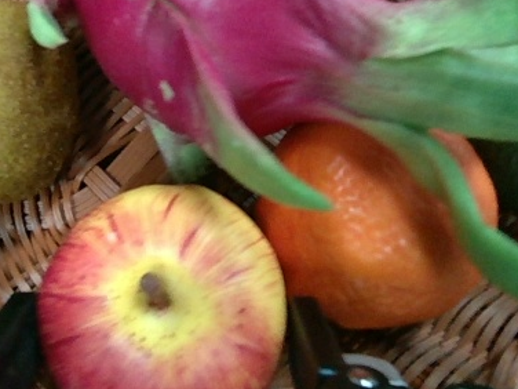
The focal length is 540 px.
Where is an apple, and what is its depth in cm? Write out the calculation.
Location: (163, 313)
Edges: (40, 328), (285, 309)
Span in pixels = √((285 - 40)² + (328 - 309)²) = 246 px
Actual span ≈ 6.5 cm
Depth = focal length × actual span / span in pixels = 540 × 6.5 / 246 = 14.3 cm
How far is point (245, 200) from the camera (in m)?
0.191
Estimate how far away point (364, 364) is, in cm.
12.6
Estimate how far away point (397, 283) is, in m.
0.145
